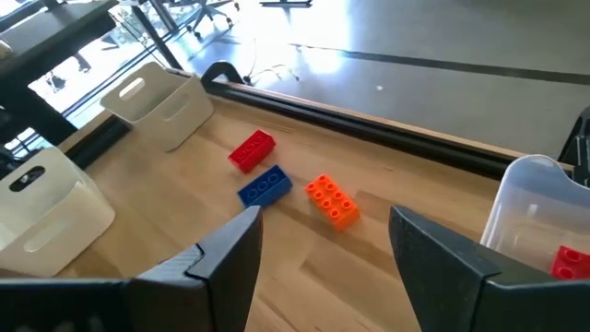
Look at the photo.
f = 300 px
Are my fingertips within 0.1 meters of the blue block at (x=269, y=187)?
No
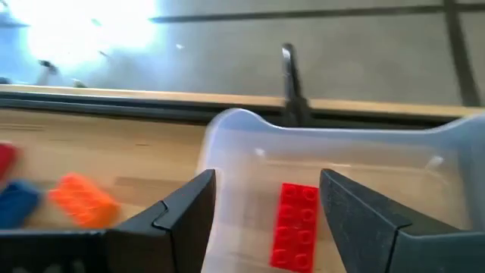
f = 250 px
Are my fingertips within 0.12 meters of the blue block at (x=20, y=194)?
No
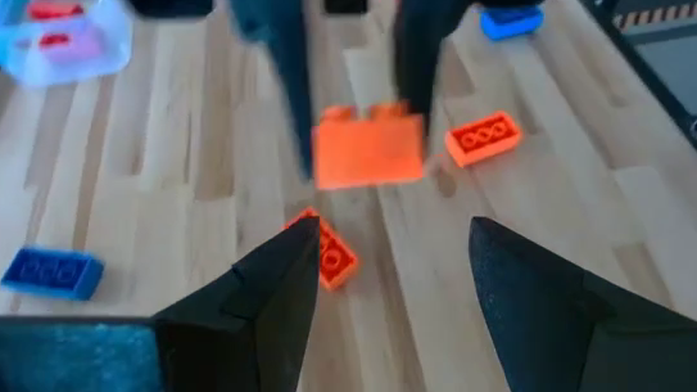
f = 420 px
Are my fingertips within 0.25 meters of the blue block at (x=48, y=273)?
No
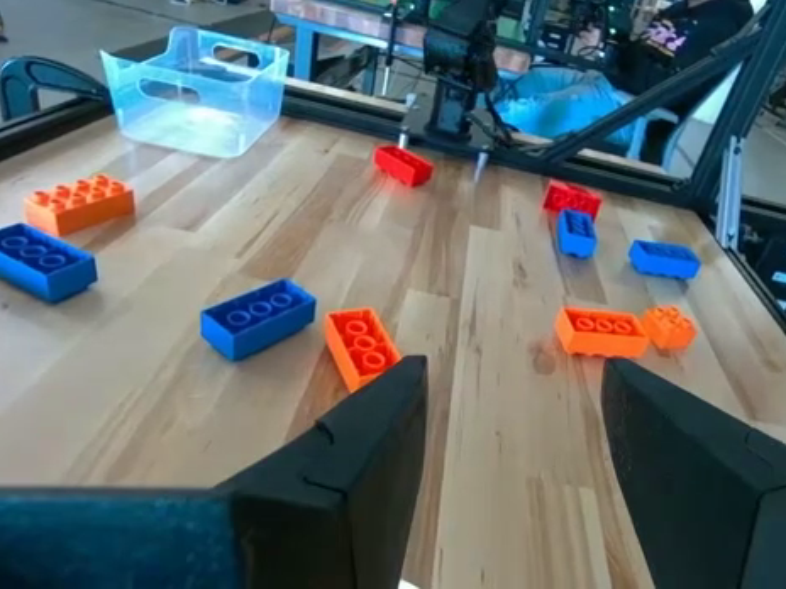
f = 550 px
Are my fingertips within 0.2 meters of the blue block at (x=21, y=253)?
No
